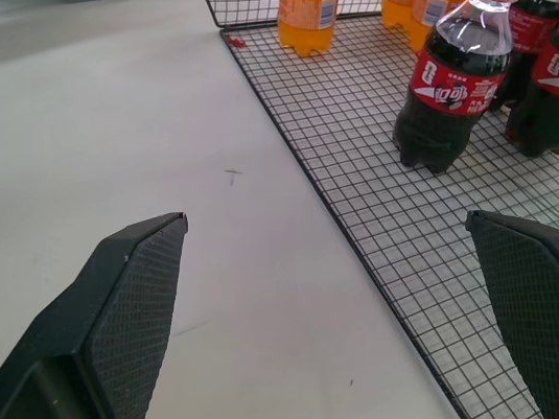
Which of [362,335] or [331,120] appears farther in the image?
[331,120]

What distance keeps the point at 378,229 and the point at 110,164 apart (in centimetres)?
20.8

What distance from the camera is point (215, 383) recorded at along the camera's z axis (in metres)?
0.220

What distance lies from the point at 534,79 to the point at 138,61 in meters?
0.361

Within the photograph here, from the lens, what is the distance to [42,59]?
0.399 metres

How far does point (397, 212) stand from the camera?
0.307 metres

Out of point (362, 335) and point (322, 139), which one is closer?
point (362, 335)

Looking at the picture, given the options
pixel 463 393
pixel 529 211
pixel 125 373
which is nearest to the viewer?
pixel 125 373

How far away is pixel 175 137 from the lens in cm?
34.1

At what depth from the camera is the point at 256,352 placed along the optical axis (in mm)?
232

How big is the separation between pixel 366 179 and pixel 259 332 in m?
0.153

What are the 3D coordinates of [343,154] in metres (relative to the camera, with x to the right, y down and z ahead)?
(0.054, -0.047, 0.345)

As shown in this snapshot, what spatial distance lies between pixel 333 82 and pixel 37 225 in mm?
294

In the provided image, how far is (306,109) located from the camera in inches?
15.06

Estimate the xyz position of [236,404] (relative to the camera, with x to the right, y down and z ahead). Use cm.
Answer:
(-2.2, 10.1, 21.4)

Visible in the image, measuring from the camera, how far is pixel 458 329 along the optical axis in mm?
248

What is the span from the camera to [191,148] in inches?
13.12

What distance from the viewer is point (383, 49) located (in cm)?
46.7

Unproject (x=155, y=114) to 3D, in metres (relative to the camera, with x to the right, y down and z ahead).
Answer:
(-0.108, -0.083, 0.359)

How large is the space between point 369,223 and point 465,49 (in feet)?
0.434

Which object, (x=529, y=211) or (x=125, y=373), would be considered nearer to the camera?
(x=125, y=373)

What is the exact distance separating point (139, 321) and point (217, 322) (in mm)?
175

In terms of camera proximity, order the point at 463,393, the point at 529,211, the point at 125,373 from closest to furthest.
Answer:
the point at 125,373
the point at 463,393
the point at 529,211
